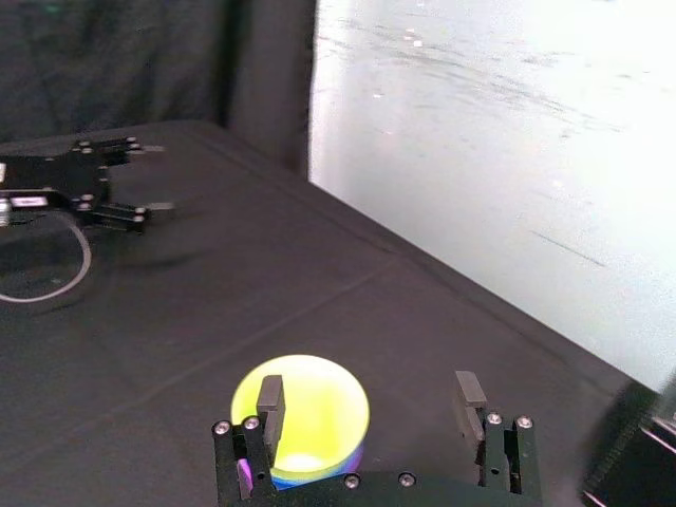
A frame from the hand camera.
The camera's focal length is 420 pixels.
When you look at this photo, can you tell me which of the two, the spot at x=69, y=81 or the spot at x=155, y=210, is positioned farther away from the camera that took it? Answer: spot at x=69, y=81
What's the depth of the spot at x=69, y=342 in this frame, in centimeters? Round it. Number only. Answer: 35
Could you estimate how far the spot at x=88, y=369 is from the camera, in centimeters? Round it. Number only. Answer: 33
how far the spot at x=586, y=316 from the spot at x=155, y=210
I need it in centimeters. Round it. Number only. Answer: 63
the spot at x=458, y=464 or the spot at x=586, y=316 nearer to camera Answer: spot at x=458, y=464
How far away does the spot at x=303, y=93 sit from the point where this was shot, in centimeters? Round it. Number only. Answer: 84
